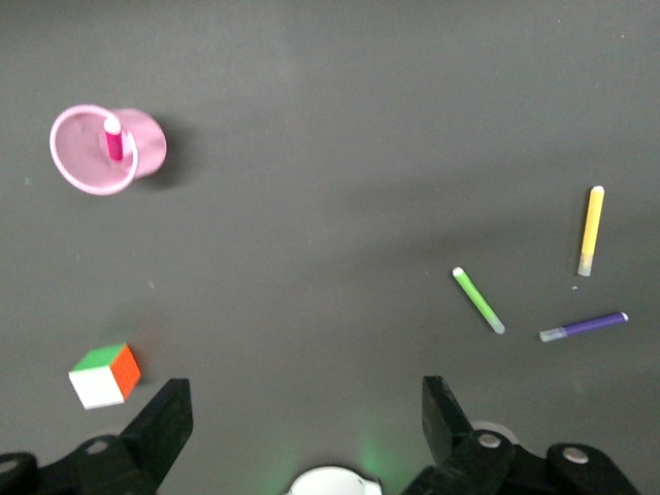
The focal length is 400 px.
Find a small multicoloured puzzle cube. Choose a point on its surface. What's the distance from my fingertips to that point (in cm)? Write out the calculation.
Where the fingertips would meet: at (308, 403), depth: about 16.4 cm
Small multicoloured puzzle cube: at (104, 376), depth: about 57.0 cm
Ahead = object depth - fingertip depth = 57.0 - 16.4 = 40.6 cm
Right of the fingertips: about -31.8 cm
Down from the fingertips: about 11.7 cm
Distance = sqrt(ahead^2 + right^2 + down^2) = sqrt(40.6^2 + (-31.8)^2 + 11.7^2) = 52.9 cm
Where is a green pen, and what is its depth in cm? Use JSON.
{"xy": [459, 273], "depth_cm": 58.2}
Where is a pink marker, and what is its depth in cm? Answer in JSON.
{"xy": [110, 126], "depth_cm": 39.6}
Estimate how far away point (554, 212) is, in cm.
56.2
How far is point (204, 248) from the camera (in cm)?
56.2
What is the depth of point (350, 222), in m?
0.556
